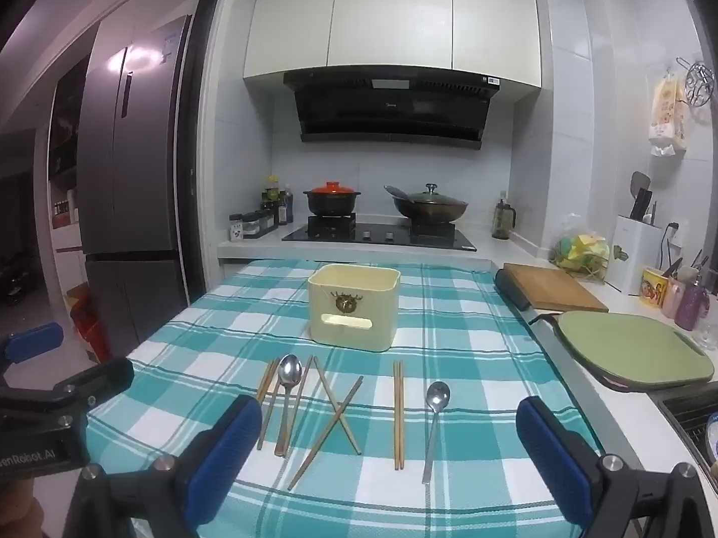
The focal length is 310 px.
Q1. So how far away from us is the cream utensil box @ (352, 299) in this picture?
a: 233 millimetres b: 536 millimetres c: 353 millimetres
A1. b

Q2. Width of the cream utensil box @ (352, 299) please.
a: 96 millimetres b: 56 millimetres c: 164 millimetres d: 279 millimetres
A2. c

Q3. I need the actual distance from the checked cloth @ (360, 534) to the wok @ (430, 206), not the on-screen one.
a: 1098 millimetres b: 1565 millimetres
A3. a

